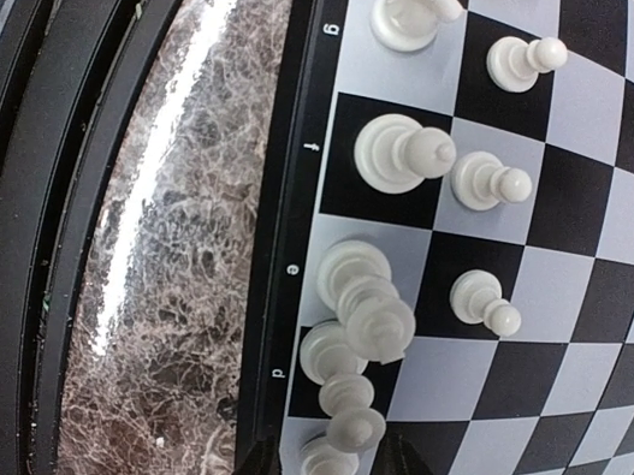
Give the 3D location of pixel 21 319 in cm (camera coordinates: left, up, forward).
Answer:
(10.6, -2.8, 11.9)

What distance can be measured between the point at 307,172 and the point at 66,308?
0.306 feet

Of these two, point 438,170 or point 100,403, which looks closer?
point 438,170

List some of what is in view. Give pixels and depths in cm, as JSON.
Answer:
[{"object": "board", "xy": [630, 262], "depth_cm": 11.9}]

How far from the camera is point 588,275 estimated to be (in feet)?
0.387

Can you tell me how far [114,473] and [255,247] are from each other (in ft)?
0.392

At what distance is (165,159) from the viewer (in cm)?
11.4

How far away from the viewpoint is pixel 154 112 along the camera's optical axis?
0.111 metres

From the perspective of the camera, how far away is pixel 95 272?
11.9 cm

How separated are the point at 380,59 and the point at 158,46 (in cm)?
6.4

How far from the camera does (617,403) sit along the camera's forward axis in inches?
5.28

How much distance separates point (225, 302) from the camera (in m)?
0.125

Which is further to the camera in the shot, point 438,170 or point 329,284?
point 329,284

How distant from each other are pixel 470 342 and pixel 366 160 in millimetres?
65

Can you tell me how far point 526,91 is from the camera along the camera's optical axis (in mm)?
103

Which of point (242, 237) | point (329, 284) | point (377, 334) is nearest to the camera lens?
point (377, 334)

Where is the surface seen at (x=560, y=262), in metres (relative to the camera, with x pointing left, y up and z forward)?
(-0.077, -0.008, 0.115)

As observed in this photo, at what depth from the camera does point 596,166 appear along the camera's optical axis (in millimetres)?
110
